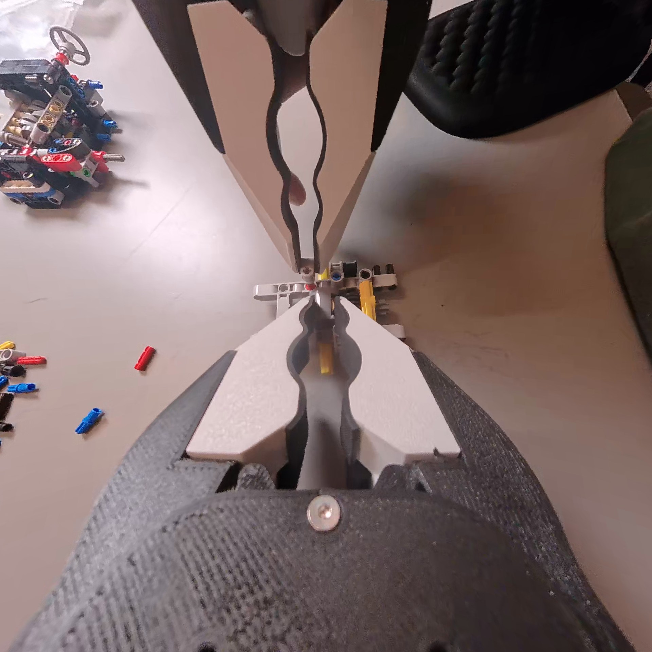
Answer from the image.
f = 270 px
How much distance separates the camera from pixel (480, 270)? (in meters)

Somewhere near 0.177 m.

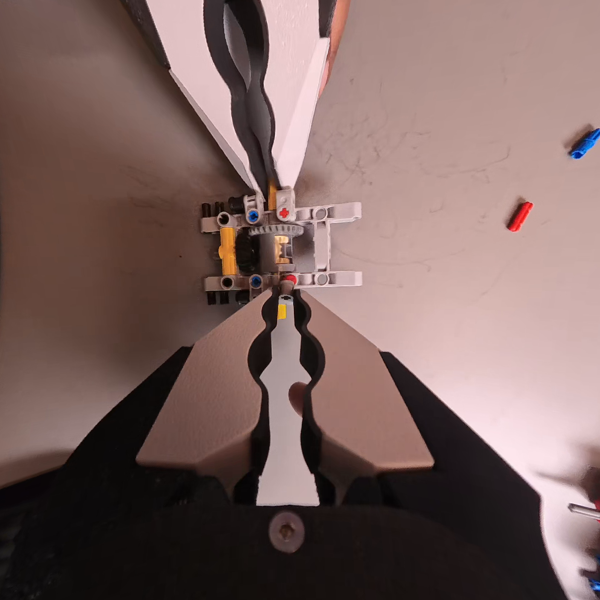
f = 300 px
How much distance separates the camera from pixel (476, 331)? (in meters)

Somewhere near 0.175 m.

